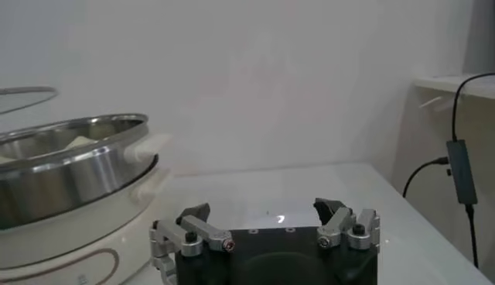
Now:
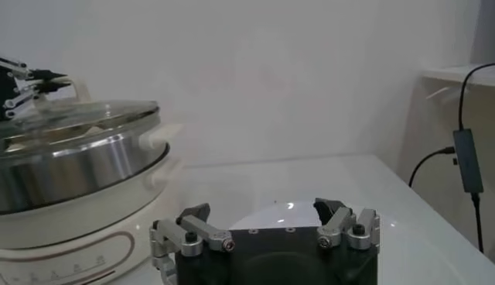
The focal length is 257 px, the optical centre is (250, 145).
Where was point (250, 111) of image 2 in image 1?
[243, 119]
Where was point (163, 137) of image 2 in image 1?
[151, 149]
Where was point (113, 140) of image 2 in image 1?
[98, 153]
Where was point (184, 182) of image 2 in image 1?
[175, 192]
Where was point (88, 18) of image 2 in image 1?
[78, 25]
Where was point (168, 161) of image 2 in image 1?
[156, 172]
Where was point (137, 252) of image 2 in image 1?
[121, 269]
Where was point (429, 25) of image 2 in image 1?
[422, 36]
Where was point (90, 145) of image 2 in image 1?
[74, 159]
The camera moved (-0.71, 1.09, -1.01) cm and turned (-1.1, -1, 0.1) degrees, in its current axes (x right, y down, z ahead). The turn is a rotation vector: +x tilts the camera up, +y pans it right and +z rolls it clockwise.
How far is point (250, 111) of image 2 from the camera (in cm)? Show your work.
Match in image 1: (243, 119)
Lens distortion: small
With the camera's turn undone = (243, 119) rotated by (1.1, 1, -0.1) degrees = (247, 114)
Disparity in x = 247 − 250 = -3 px, too small to triangulate
Depth ≈ 67.3 cm
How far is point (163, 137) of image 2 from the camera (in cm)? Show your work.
Match in image 1: (151, 149)
Lens distortion: small
With the camera's turn undone = (151, 149) rotated by (1.1, 1, -0.1) degrees = (156, 144)
Disparity in x = 156 − 163 = -7 px, too small to triangulate
Depth ≈ 36.5 cm
